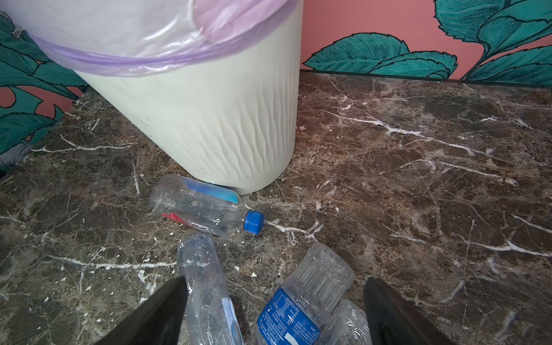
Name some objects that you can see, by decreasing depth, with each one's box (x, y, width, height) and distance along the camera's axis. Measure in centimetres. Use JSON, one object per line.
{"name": "clear plastic bottle", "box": [150, 174, 114, 63], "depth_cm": 27.9}
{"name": "clear plastic bottle", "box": [177, 233, 67, 112], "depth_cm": 23.0}
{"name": "clear plastic bottle", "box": [256, 242, 98, 103], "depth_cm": 20.9}
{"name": "clear plastic bottle", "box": [315, 299, 57, 46], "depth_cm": 20.5}
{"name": "white trash bin", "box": [25, 0, 278, 194], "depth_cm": 18.1}

